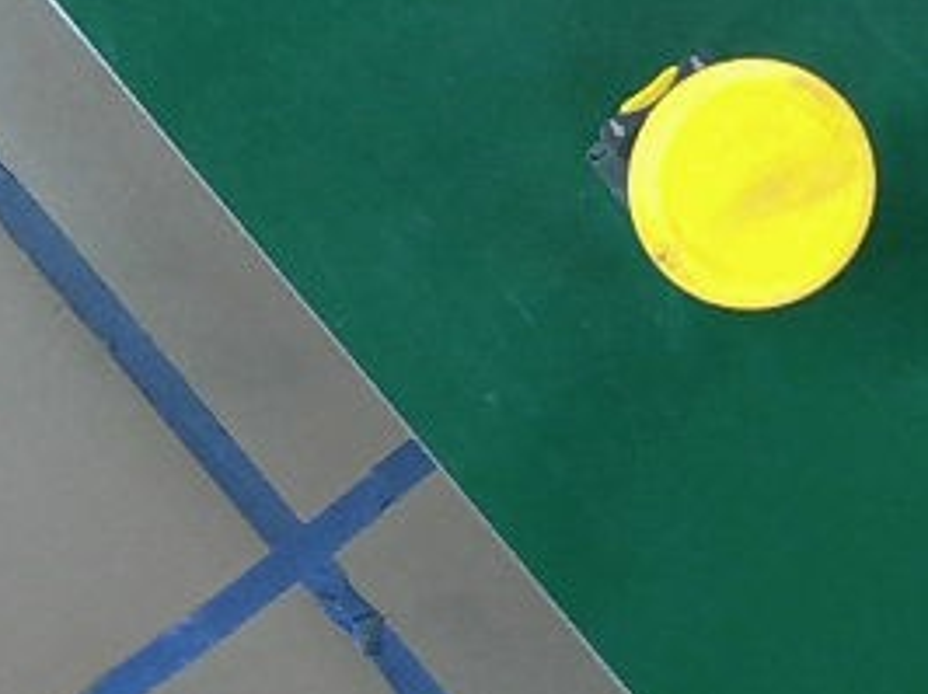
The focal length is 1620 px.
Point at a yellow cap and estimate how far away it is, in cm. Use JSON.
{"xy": [748, 169], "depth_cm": 27.8}
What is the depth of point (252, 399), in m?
0.397
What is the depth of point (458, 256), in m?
0.323
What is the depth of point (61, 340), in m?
0.394
